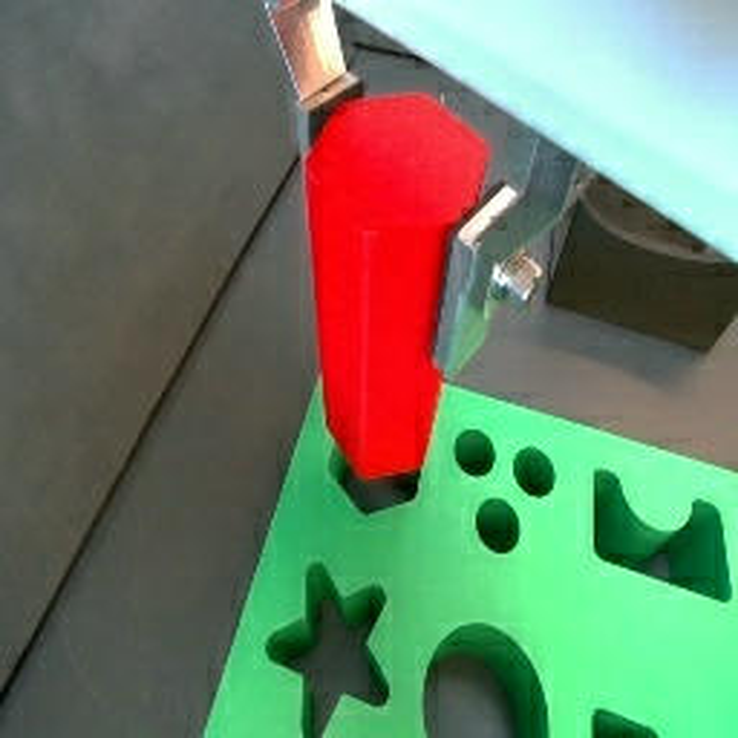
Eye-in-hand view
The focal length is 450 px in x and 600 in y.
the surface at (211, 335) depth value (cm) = 35.1
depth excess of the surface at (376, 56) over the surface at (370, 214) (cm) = 42.9
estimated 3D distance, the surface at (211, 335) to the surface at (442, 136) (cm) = 26.6
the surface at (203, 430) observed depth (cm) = 31.3
